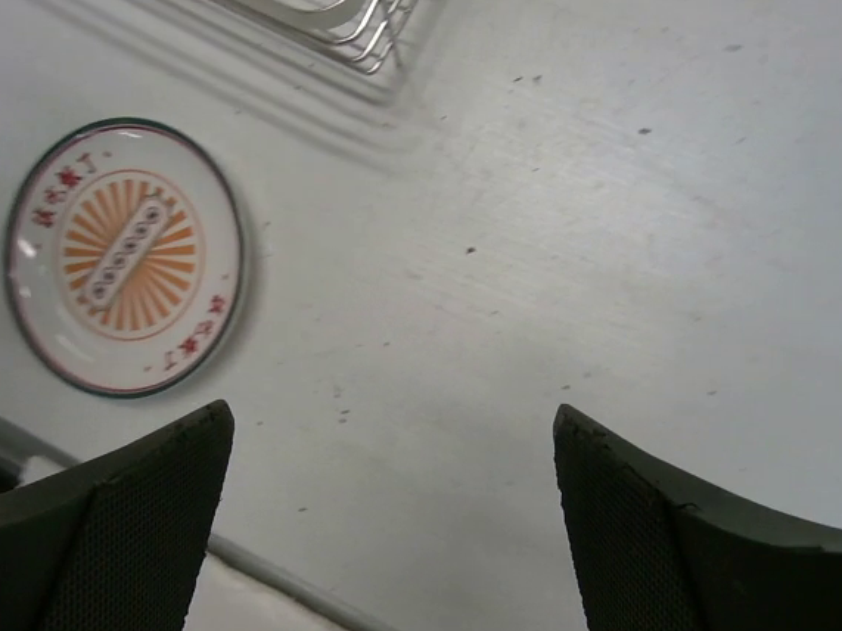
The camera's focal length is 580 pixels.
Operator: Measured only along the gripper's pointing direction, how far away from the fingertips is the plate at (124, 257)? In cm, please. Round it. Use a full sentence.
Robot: The forward distance from the fingertips along the gripper's pointing direction to the plate at (124, 257) is 21 centimeters.
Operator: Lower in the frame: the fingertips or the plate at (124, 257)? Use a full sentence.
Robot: In the frame, the fingertips appear lower than the plate at (124, 257).
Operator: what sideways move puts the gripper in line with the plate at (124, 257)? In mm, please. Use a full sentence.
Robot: Seen from the wrist camera, the plate at (124, 257) is offset from the fingertips by 191 millimeters to the left.
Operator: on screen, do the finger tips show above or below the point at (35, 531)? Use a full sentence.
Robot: In the 2D image, the finger tips are above the point at (35, 531).
